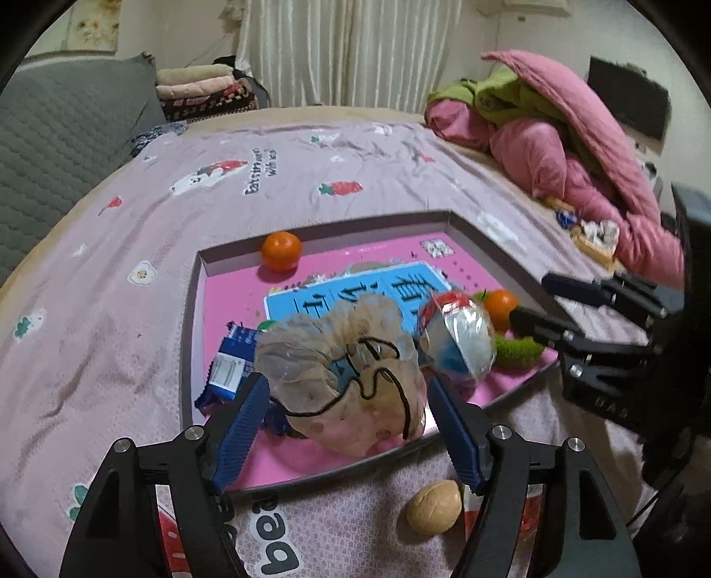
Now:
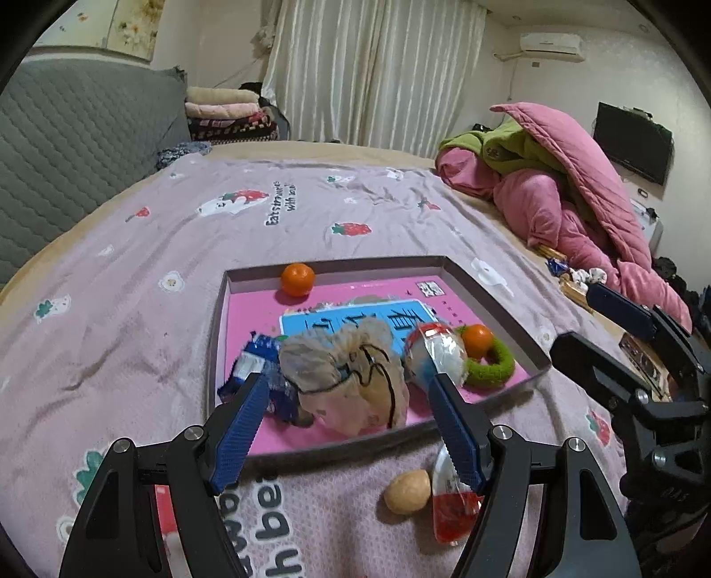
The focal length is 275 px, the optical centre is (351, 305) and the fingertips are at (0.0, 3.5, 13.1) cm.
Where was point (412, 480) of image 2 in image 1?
[439, 495]
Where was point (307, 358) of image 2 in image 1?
[290, 361]
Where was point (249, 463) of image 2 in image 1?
[241, 493]
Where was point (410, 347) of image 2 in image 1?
[425, 326]
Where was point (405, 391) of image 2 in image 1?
[422, 384]
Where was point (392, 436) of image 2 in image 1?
[409, 445]
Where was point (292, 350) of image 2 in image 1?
[271, 350]
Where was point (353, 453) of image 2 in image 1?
[364, 468]
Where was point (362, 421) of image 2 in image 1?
[372, 427]
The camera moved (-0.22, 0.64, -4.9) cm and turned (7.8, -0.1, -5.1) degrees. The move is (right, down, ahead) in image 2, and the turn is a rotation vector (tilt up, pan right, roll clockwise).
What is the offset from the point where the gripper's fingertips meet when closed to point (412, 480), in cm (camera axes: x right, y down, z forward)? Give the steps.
In image 1: (439, 495)
Lens distortion: too large to triangulate
Depth ≈ 14.6 cm
Right of the camera ≈ 3.9 cm
Down from the camera ≈ 11.1 cm
From the fingertips = (right, down, depth) - fingertips = (3.9, 11.1, 14.6) - (0.0, 3.5, 13.1) = (3.9, 7.6, 1.5) cm
If I closed now, would that point be between the fingertips? no
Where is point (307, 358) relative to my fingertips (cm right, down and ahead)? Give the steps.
In image 1: (290, 361)
Lens distortion: small
Without the rotation = (290, 361) rotated by (-7.8, 0.1, 5.1) degrees = (282, 395)
Shift in y = 395 - 358 = 37 px
Pixels from centre = 395 - 305 = 90 px
Depth = (focal length * move down - pixels from centre * move ahead) / shift = (275 * 0.64 - 90 * (-4.9)) / 37 = (176 - (-441)) / 37 = 617 / 37 = 16.7 cm
Right of the camera = (x - centre x) * depth / focal length = (307 - 351) * 16.7 / 275 = -2.7 cm
Down from the camera = (y - centre y) * depth / focal length = (358 - 305) * 16.7 / 275 = 3.2 cm
From the fingertips = (right, down, depth) - fingertips = (-2.7, 3.2, 16.7) - (0.0, 3.5, 13.1) = (-2.7, -0.3, 3.6) cm
If I closed now, would that point be between the fingertips? no
